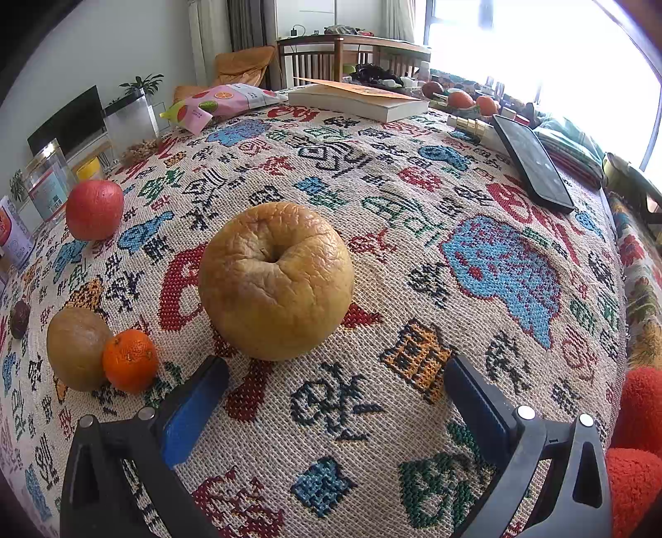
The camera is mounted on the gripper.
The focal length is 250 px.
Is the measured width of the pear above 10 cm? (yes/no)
no
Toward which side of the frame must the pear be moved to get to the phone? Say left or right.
right
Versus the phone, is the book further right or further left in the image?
left
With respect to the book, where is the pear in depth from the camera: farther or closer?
closer
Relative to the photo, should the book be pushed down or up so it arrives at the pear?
down
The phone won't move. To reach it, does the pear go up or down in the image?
up
